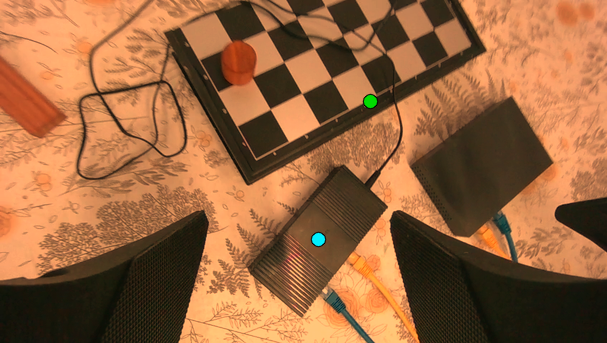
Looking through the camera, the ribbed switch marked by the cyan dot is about 11.7 inches away.
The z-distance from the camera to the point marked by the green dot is 12.4 inches.
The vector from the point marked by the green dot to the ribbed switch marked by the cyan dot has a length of 5.9 inches.
